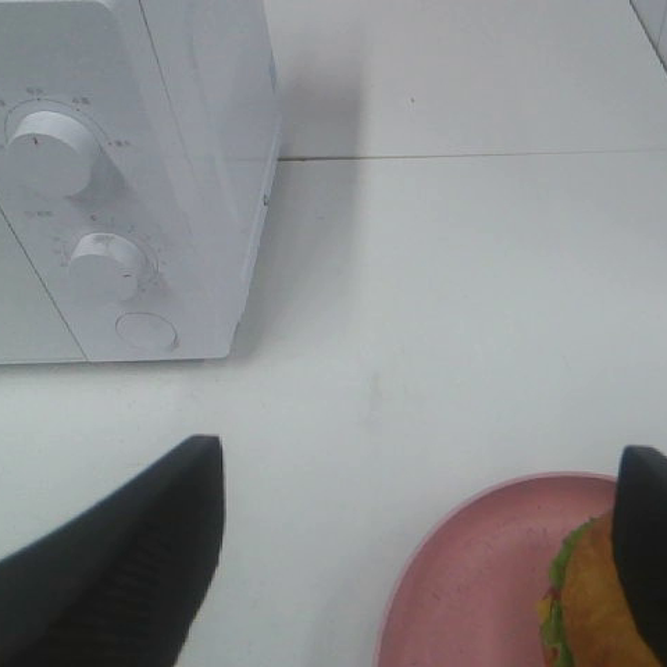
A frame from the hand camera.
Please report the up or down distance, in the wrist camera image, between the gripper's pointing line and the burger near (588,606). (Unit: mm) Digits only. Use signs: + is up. -131
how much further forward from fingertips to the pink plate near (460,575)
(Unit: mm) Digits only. 187
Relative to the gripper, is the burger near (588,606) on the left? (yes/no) No.
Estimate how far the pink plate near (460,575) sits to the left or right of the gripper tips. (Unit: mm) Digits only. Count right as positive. 16
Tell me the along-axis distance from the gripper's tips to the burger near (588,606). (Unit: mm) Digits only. 120
